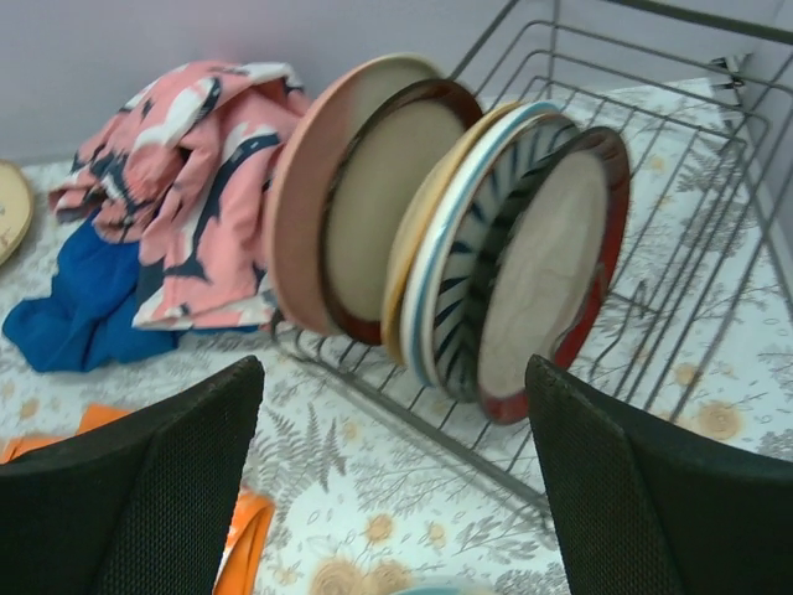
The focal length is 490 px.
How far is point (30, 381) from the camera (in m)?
0.492
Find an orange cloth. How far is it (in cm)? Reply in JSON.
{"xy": [254, 511], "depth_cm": 38.2}
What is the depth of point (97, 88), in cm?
55.0
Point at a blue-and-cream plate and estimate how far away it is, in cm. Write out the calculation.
Location: (513, 149)
Edges: (425, 384), (532, 105)
Size in pixels = sqrt((532 - 425)^2 + (384 - 105)^2) = 299 px
Actual size: about 17.6 cm
Distance from the camera = focal length * actual size / size in pixels = 490 * 17.6 / 299 = 28.8 cm
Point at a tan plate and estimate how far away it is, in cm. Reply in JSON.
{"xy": [423, 207], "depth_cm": 26.3}
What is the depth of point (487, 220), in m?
0.298
